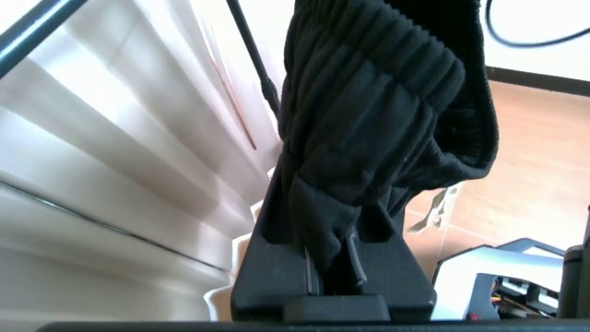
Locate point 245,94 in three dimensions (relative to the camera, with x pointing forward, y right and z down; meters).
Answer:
(1.099, -0.173, -0.264)

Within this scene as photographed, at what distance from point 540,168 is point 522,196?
0.165 m

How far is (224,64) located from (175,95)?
0.719ft

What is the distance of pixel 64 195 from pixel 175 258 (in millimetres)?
418

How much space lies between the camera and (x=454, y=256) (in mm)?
965

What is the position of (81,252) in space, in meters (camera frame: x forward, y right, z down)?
(0.696, -0.492, 0.198)

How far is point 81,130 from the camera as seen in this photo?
614mm

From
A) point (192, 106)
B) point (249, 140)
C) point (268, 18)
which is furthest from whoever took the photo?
point (249, 140)

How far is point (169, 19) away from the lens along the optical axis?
71.6 cm

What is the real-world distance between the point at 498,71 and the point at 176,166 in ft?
5.149

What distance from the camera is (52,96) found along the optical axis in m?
0.535

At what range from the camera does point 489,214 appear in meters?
1.246

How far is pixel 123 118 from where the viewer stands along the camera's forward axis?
676mm

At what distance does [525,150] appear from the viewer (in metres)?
1.337

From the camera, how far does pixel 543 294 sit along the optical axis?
0.909 meters

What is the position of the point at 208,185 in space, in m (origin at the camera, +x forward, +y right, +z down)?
(1.049, -0.293, 0.065)

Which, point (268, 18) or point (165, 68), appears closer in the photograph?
point (165, 68)

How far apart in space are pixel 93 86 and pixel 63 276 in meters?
0.433

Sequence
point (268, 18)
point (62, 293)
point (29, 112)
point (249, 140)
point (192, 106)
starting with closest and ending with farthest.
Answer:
point (29, 112) < point (62, 293) < point (192, 106) < point (268, 18) < point (249, 140)

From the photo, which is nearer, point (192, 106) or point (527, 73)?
point (192, 106)

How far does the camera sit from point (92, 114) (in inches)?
23.72

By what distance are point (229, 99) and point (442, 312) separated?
3.150 feet

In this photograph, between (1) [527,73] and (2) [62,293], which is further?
(1) [527,73]
